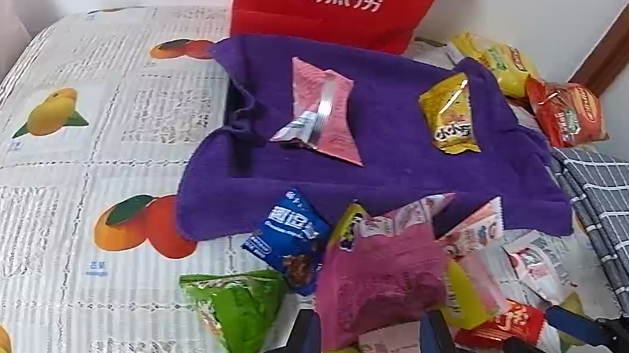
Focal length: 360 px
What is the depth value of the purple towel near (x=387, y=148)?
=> 33.9 cm
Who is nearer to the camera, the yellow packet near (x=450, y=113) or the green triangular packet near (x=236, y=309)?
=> the green triangular packet
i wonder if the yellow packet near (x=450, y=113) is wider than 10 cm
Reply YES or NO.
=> NO
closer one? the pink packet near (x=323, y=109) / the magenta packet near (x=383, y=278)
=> the magenta packet
